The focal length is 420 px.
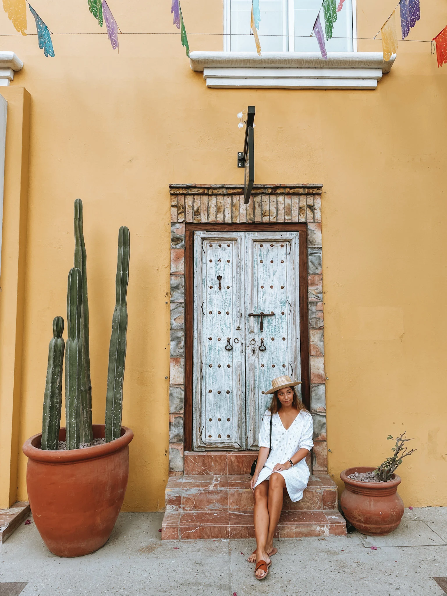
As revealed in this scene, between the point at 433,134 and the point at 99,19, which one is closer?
the point at 99,19

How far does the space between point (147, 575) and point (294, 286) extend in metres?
2.58

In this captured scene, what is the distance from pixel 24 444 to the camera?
10.1 ft

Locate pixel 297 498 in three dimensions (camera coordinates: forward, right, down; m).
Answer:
(3.28, 0.58, 1.58)

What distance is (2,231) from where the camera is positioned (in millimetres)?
3789

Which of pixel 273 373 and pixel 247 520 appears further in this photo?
pixel 273 373

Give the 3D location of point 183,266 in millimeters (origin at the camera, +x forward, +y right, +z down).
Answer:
(3879, -372, -291)

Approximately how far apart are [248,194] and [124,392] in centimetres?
208

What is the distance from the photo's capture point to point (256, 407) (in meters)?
3.88

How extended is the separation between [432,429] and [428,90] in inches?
128

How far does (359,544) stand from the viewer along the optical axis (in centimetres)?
317

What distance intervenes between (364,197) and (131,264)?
2.31 m

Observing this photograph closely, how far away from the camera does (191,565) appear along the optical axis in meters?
2.90

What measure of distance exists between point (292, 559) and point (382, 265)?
8.51 ft

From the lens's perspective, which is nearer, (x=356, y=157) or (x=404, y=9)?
(x=404, y=9)

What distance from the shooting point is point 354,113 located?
160 inches

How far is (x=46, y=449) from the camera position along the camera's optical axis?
3.11m

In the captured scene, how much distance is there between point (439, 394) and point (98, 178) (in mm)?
3792

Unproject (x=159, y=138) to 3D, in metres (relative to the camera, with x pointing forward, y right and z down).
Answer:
(4.02, -0.61, -1.54)

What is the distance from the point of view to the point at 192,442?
12.6 feet

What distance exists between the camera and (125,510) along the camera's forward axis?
147 inches
